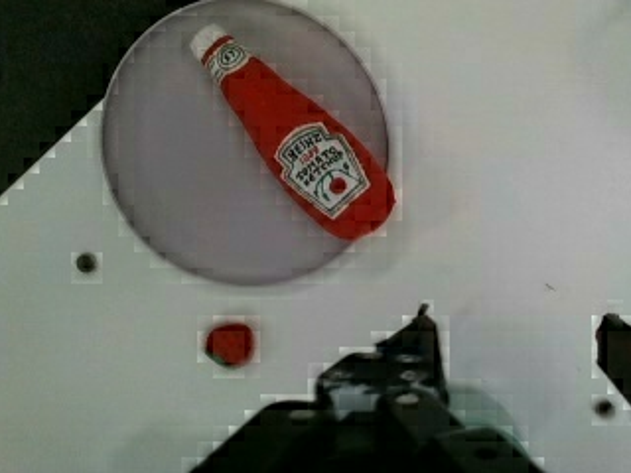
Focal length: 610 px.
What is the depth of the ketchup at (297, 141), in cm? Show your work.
Actual span ≈ 21.6 cm
Opposite edges: (194, 38), (380, 224)
Span in pixels = √((380 - 194)² + (224 - 38)²) = 263 px
Distance from the camera = focal length · actual span / span in pixels = 610 · 21.6 / 263 = 50.1 cm
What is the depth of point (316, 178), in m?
0.476
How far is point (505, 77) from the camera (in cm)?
52.7
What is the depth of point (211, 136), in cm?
51.2
